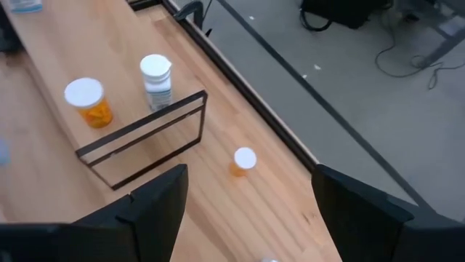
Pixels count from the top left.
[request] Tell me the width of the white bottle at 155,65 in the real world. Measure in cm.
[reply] about 3.4 cm
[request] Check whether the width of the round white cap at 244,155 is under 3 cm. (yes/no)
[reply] no
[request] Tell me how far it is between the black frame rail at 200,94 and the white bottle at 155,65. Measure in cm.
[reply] about 8.4 cm
